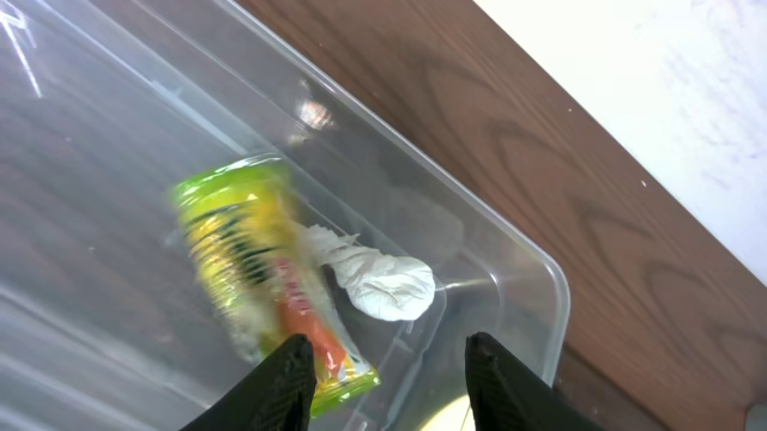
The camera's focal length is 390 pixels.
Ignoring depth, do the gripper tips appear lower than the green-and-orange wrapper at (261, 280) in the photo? Yes
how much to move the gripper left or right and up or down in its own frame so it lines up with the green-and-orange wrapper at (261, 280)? 6.0 centimeters left; 3.9 centimeters down
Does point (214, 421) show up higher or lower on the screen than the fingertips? Lower
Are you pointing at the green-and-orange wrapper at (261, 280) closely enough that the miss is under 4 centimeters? No
